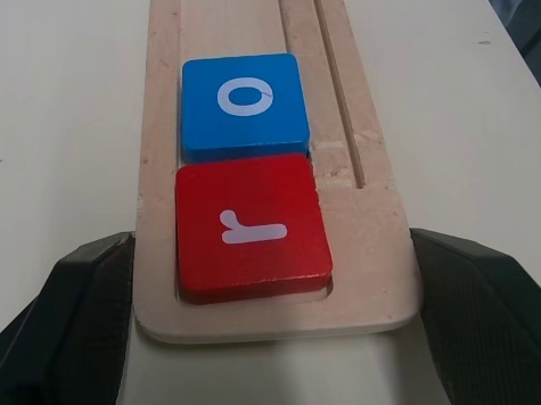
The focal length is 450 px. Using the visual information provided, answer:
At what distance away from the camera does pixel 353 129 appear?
11.6 cm

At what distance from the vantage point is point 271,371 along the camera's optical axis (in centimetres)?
9.1

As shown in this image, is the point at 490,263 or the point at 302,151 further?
the point at 302,151

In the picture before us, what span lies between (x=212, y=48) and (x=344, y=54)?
0.039 m

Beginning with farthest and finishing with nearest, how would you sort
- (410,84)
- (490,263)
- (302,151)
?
(410,84), (302,151), (490,263)

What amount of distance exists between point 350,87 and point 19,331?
98 millimetres

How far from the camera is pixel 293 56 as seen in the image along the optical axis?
12.3 centimetres

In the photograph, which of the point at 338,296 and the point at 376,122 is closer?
the point at 338,296

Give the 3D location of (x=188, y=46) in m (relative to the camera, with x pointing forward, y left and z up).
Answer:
(0.133, 0.025, 0.047)

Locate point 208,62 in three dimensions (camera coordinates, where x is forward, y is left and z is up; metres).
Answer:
(0.120, 0.017, 0.038)

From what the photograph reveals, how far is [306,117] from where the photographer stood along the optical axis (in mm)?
112

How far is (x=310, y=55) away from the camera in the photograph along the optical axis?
13.0cm

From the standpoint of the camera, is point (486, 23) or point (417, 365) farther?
point (486, 23)

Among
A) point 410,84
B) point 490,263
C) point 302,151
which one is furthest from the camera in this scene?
point 410,84

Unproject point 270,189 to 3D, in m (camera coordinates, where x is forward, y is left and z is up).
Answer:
(0.100, 0.000, 0.003)

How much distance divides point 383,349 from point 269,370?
0.024 m

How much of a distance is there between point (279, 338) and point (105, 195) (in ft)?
0.183

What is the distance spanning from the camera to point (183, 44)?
13.3 centimetres

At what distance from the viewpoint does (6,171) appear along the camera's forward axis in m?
0.113

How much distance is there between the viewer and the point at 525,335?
67 mm

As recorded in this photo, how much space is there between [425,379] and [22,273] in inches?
3.55

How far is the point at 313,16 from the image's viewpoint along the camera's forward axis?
13.9cm
